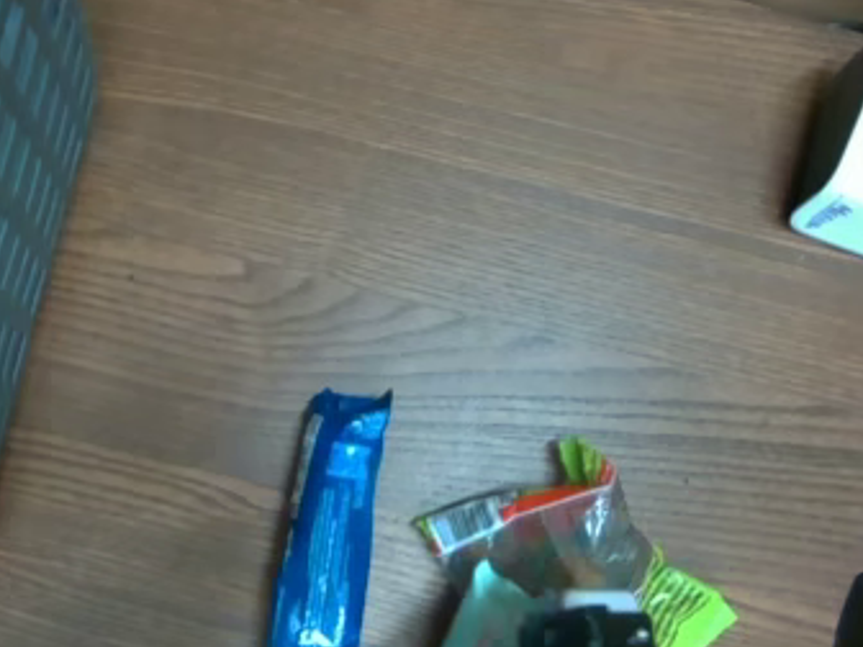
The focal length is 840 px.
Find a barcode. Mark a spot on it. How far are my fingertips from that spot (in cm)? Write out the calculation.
Where the fingertips would meet: pixel (374, 618), depth ≈ 9.5 cm
Barcode: pixel (468, 522), depth ≈ 45.6 cm
Forward = object depth - fingertip depth = 45.6 - 9.5 = 36.1 cm
Right of the fingertips ≈ 4.8 cm
Down from the fingertips ≈ 7.5 cm
Straight-line distance = √(forward² + right² + down²) = √(36.1² + 4.8² + 7.5²) = 37.2 cm
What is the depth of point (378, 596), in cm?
46.6
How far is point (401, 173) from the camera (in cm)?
51.3
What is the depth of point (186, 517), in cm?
46.4
